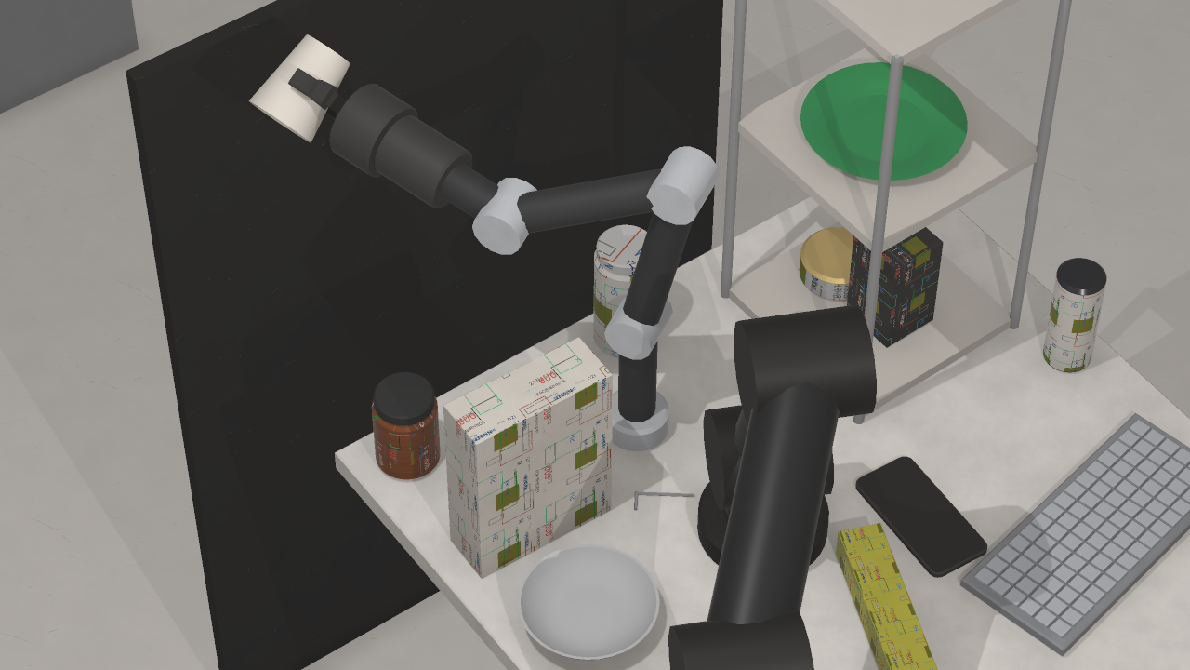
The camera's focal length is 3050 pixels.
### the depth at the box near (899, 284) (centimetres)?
325 cm.

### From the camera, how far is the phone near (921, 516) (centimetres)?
317 cm.

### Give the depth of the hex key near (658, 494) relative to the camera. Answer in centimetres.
320 cm.

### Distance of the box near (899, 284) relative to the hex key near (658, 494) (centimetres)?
34 cm.

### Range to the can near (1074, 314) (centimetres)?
324 cm.

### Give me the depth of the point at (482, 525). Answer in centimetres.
306 cm.

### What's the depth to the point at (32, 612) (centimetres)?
418 cm.

